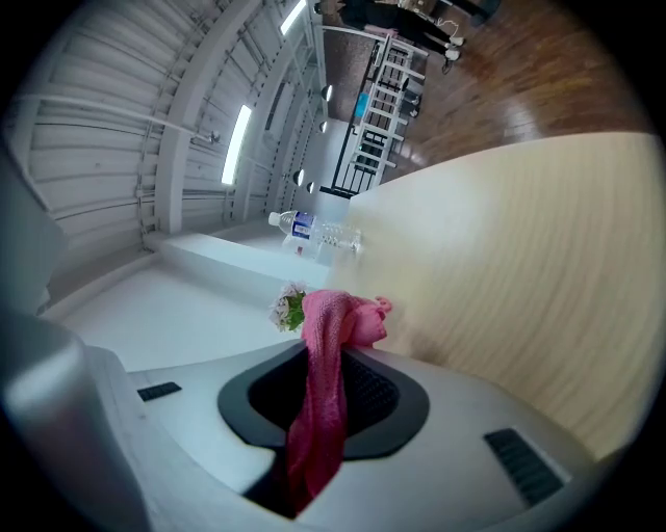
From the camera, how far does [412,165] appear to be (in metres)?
1.639

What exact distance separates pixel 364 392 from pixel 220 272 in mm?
1602

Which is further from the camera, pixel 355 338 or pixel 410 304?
pixel 410 304

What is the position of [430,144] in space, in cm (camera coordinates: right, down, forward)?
(110.3, -129.1, 128.3)

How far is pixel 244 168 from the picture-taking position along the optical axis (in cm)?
272.4

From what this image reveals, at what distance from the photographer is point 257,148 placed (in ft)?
9.148

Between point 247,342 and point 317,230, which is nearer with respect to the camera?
point 317,230

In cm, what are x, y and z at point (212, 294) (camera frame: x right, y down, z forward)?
(-104.5, 28.3, 121.1)

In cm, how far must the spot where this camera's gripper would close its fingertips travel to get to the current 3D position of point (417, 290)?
8.7

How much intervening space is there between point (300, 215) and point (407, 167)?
2169 mm

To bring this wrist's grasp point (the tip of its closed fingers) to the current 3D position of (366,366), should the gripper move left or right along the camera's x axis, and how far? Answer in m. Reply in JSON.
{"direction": "right", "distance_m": 0.026}

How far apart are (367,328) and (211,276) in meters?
1.666

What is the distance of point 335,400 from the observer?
81mm

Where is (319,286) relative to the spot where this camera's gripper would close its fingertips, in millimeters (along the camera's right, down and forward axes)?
(-71, 150, 1262)

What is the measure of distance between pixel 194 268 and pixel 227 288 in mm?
424

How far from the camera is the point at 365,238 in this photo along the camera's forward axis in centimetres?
31.8

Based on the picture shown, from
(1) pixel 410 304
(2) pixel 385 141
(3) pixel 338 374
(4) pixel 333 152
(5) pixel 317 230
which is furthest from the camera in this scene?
(4) pixel 333 152

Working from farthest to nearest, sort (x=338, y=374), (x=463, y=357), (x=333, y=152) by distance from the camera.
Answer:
(x=333, y=152) > (x=338, y=374) > (x=463, y=357)

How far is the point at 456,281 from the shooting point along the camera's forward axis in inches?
3.22

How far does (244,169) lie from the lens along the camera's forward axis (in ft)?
9.027

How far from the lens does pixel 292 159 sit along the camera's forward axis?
14.342 ft

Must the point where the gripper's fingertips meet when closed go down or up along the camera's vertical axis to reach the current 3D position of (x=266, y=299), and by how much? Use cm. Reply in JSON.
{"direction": "down", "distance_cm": 28.0}

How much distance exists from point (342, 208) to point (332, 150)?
1946 millimetres

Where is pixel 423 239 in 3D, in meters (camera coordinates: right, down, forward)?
(0.085, -0.021, 0.127)

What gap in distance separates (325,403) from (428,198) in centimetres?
18.5

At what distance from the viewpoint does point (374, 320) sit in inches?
4.07
